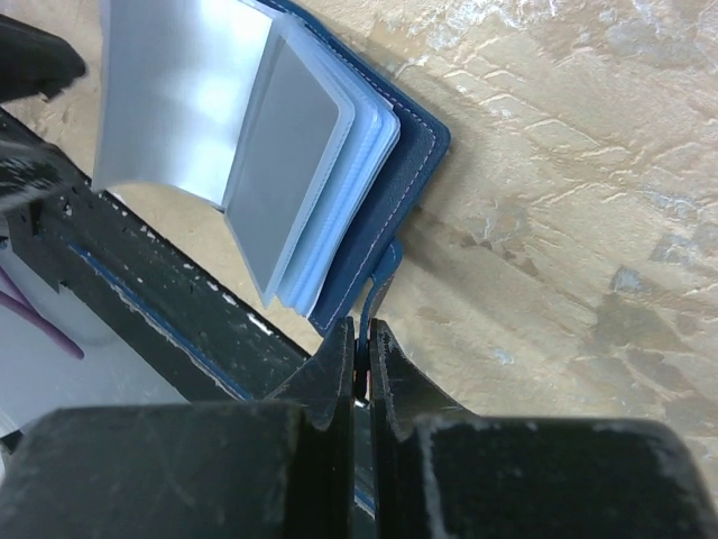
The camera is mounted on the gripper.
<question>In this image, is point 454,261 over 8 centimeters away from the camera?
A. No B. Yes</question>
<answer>B</answer>
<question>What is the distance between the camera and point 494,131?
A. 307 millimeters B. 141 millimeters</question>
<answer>B</answer>
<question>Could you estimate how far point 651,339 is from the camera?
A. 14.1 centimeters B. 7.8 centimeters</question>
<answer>A</answer>
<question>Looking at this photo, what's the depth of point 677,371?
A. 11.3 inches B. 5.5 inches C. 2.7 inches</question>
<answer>B</answer>
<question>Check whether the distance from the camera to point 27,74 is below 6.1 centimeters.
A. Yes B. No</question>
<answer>B</answer>
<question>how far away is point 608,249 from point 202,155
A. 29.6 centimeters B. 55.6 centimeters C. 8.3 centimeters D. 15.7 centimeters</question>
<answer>D</answer>
